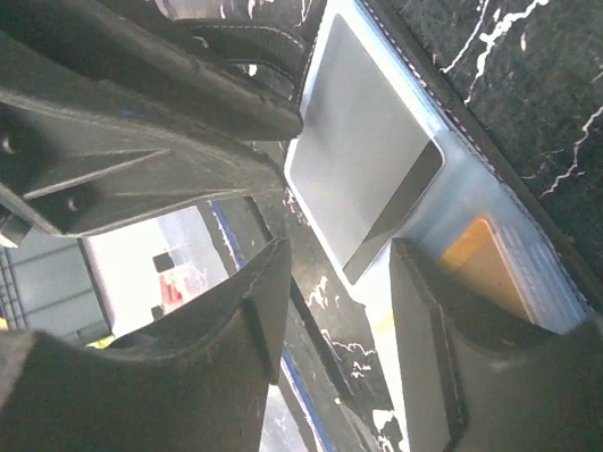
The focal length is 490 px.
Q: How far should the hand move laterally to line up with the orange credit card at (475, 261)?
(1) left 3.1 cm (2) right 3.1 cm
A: 2
